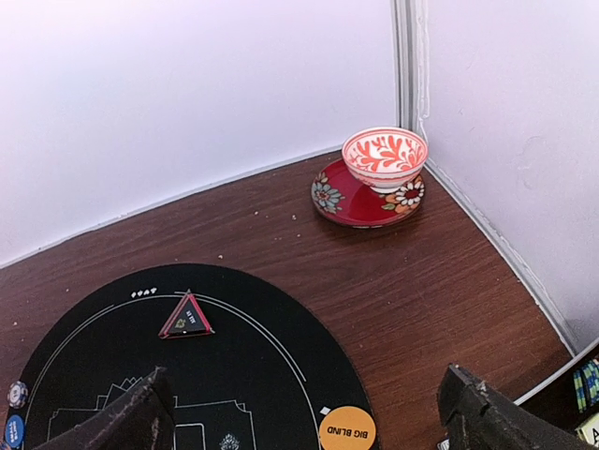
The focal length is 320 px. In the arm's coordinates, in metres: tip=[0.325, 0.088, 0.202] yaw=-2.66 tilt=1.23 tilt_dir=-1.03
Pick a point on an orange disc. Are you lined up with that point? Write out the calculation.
Orange disc: pixel (348, 428)
Spot straight below the gripper: (350, 447)
Gap right in the image ≈ -0.001 m
Gap up in the image ≈ 0.016 m
Image right, in the arm's axes = (cos(yaw), sin(yaw)) = (cos(-2.66), sin(-2.66)) = (-0.886, -0.463)
Image up, in the arm's axes = (-sin(yaw), cos(yaw)) = (0.463, -0.886)
Move = gap right × image right + gap up × image up = -0.001 × (-0.886, -0.463) + 0.016 × (0.463, -0.886) = (0.008, -0.014) m
Target = tip + move = (0.325, 0.088) + (0.008, -0.014) = (0.333, 0.074) m
Distance to move = √(0.008² + (-0.014)²) = 0.016 m
Lined up (within 0.02 m)? 0.016 < 0.02, so yes
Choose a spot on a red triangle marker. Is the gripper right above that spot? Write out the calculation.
Red triangle marker: pixel (188, 321)
Spot straight below the gripper: (350, 447)
Gap right in the image ≈ -0.170 m
Gap up in the image ≈ 0.136 m
Image right, in the arm's axes = (cos(yaw), sin(yaw)) = (cos(-2.66), sin(-2.66)) = (-0.886, -0.463)
Image up, in the arm's axes = (-sin(yaw), cos(yaw)) = (0.463, -0.886)
Move = gap right × image right + gap up × image up = -0.170 × (-0.886, -0.463) + 0.136 × (0.463, -0.886) = (0.214, -0.042) m
Target = tip + move = (0.325, 0.088) + (0.214, -0.042) = (0.539, 0.046) m
Distance to move = √(0.214² + (-0.042)²) = 0.218 m
Lined up (within 0.02 m)? 0.218 ≥ 0.02, so no
